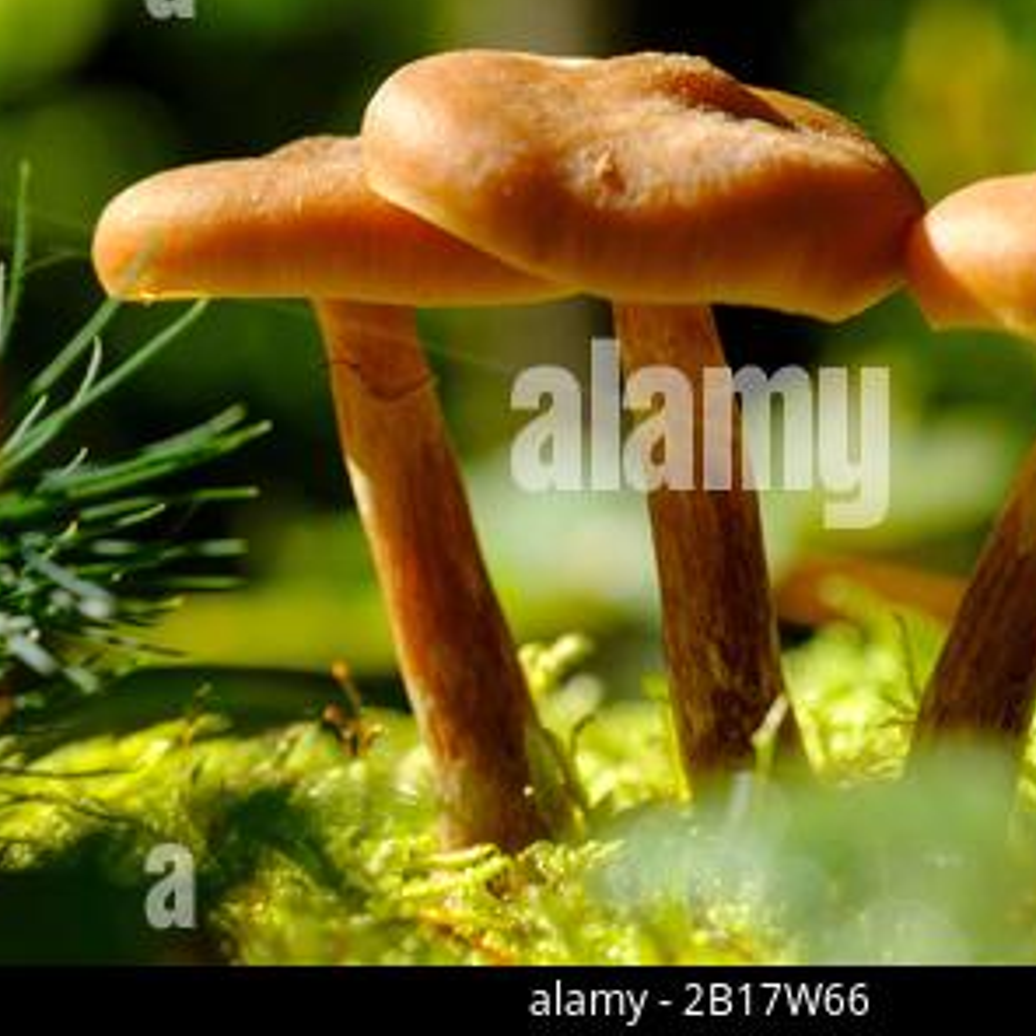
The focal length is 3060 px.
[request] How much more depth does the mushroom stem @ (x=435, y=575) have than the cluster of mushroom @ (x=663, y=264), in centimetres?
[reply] 5.3 cm.
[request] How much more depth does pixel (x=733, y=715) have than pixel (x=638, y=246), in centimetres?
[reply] 3.8 cm.
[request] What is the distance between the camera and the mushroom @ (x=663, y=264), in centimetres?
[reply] 25.2 cm.
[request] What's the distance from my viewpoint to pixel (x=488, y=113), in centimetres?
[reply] 25.7 cm.
